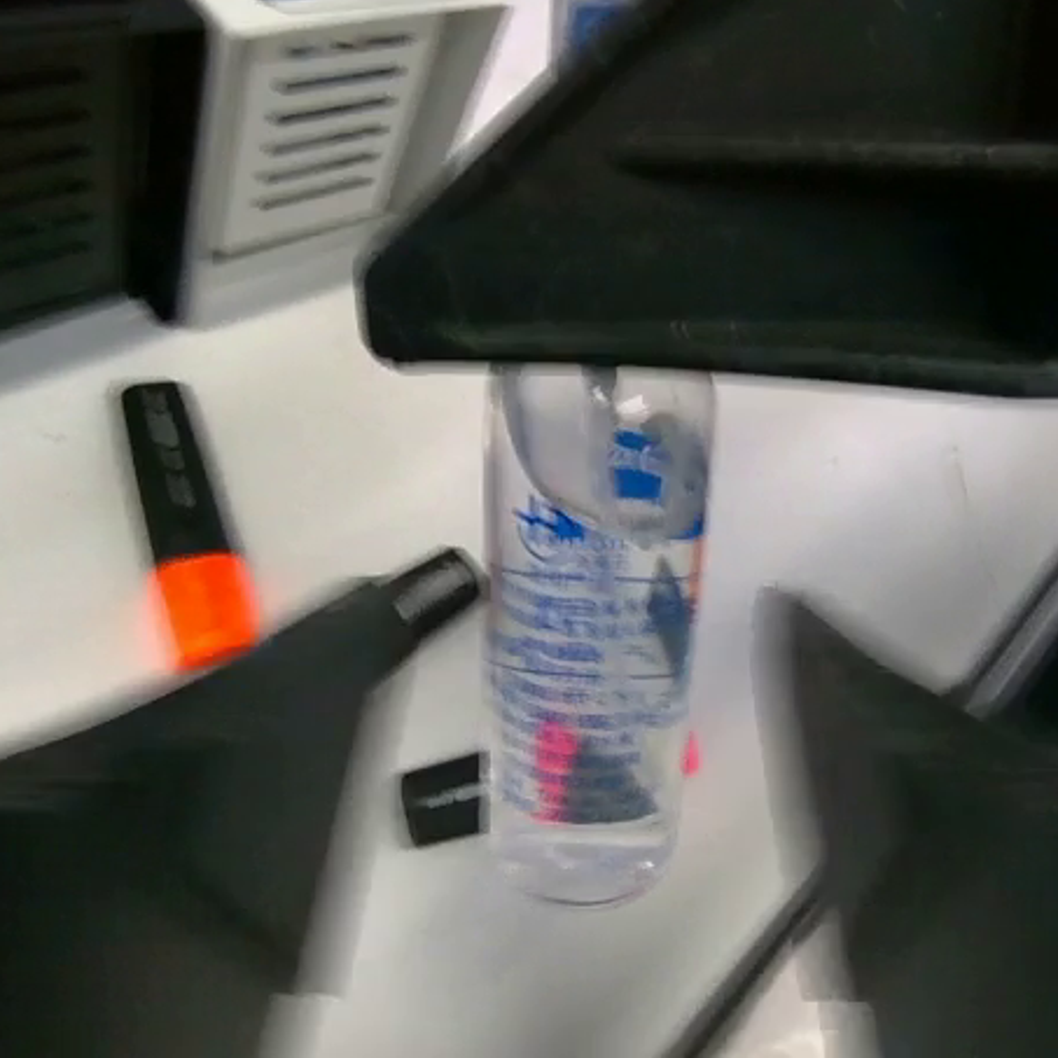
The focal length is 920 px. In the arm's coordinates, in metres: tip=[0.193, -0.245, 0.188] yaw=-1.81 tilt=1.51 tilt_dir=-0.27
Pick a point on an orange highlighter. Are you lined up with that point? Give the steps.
Orange highlighter: pixel (202, 578)
Going straight down, the gripper lands at: (576, 608)
Error right in the picture ~ -0.061 m
Error up in the picture ~ 0.072 m
Picture right, in the arm's axes = (cos(yaw), sin(yaw)) = (cos(-1.81), sin(-1.81)) = (-0.237, -0.972)
Picture up, in the arm's axes = (-sin(yaw), cos(yaw)) = (0.972, -0.237)
Move = error right * picture right + error up * picture up = -0.061 * (-0.237, -0.972) + 0.072 * (0.972, -0.237) = (0.084, 0.042) m
New position = tip + move = (0.193, -0.245) + (0.084, 0.042) = (0.277, -0.203) m
Length of the move = sqrt(0.084**2 + 0.042**2) = 0.094 m
Lined up (within 0.02 m)? 0.094 >= 0.02, so no
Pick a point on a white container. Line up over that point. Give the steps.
White container: pixel (337, 94)
Going straight down, the gripper lands at: (576, 608)
Error right in the picture ~ -0.063 m
Error up in the picture ~ 0.216 m
Picture right, in the arm's axes = (cos(yaw), sin(yaw)) = (cos(-1.81), sin(-1.81)) = (-0.237, -0.972)
Picture up, in the arm's axes = (-sin(yaw), cos(yaw)) = (0.972, -0.237)
Move = error right * picture right + error up * picture up = -0.063 * (-0.237, -0.972) + 0.216 * (0.972, -0.237) = (0.225, 0.010) m
New position = tip + move = (0.193, -0.245) + (0.225, 0.010) = (0.418, -0.235) m
Length of the move = sqrt(0.225**2 + 0.010**2) = 0.225 m
Lined up before moving (within 0.02 m)? 0.225 >= 0.02, so no
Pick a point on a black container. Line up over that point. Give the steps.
Black container: pixel (36, 66)
Going straight down, the gripper lands at: (576, 608)
Error right in the picture ~ -0.131 m
Error up in the picture ~ 0.148 m
Picture right, in the arm's axes = (cos(yaw), sin(yaw)) = (cos(-1.81), sin(-1.81)) = (-0.237, -0.972)
Picture up, in the arm's axes = (-sin(yaw), cos(yaw)) = (0.972, -0.237)
Move = error right * picture right + error up * picture up = -0.131 * (-0.237, -0.972) + 0.148 * (0.972, -0.237) = (0.175, 0.092) m
New position = tip + move = (0.193, -0.245) + (0.175, 0.092) = (0.368, -0.153) m
Length of the move = sqrt(0.175**2 + 0.092**2) = 0.198 m
Lined up before moving (within 0.02 m)? 0.198 >= 0.02, so no
